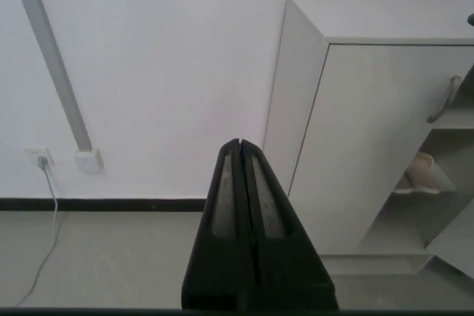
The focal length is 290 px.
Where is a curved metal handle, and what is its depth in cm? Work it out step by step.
Location: (456, 79)
Edges: (433, 122), (459, 76)
Apparent span = sqrt((459 - 433)**2 + (122 - 76)**2) = 53 px
Physical span ~ 7.8 cm
Depth = focal length * physical span / apparent span = 290 * 7.8 / 53 = 42.7 cm
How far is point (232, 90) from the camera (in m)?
0.72
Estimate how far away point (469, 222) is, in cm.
67.4
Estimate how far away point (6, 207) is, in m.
1.01
